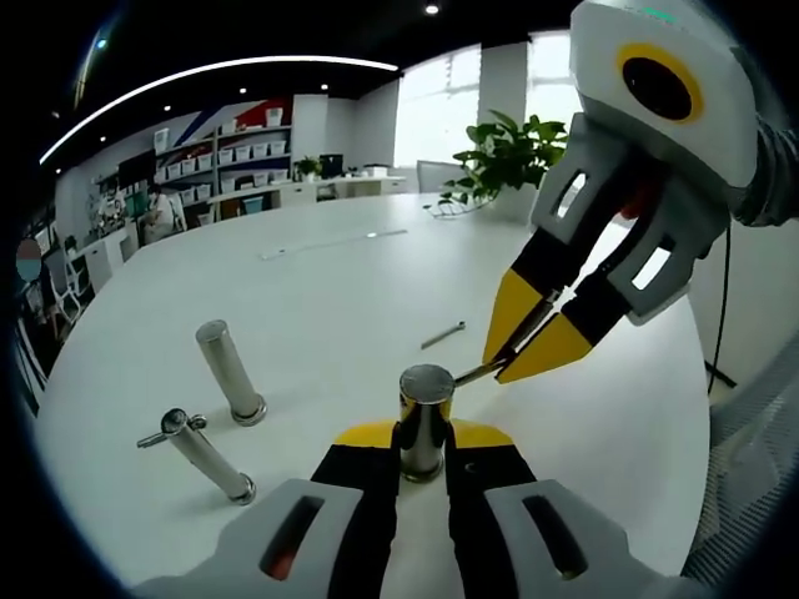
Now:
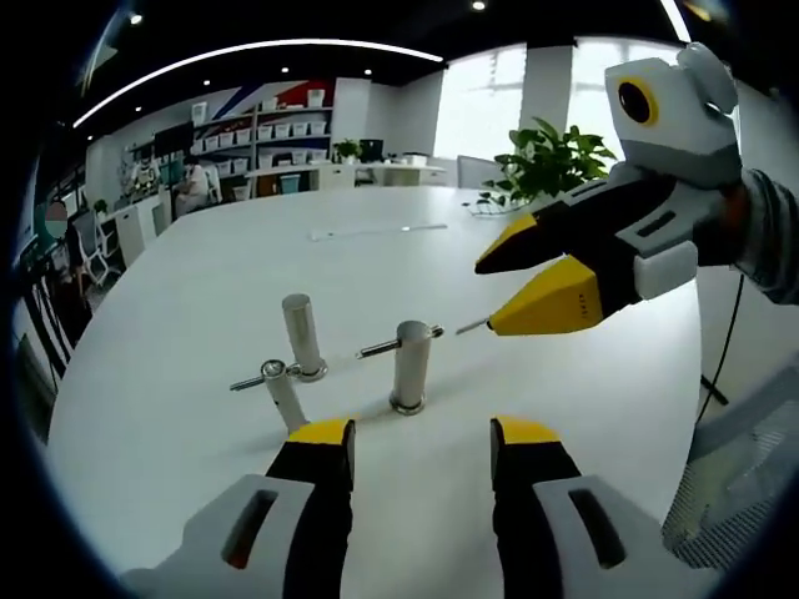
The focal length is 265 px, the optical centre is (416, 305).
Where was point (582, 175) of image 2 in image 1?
[545, 164]
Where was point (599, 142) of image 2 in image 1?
[561, 129]
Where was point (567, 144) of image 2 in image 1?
[527, 134]
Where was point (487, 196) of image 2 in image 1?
[448, 196]
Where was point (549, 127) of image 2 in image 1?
[508, 119]
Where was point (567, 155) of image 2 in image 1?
[528, 146]
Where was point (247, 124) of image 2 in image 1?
[208, 148]
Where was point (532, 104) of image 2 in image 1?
[489, 102]
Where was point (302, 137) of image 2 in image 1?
[263, 158]
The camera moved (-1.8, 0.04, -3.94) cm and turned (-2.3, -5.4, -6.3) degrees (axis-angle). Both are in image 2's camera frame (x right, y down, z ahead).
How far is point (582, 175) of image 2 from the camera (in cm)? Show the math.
Match in image 1: (545, 164)
Lens distortion: too large to triangulate
Depth by eye ≈ 61.7 cm
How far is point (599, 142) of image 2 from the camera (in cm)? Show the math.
Match in image 1: (561, 129)
Lens distortion: too large to triangulate
Depth by eye ≈ 52.4 cm
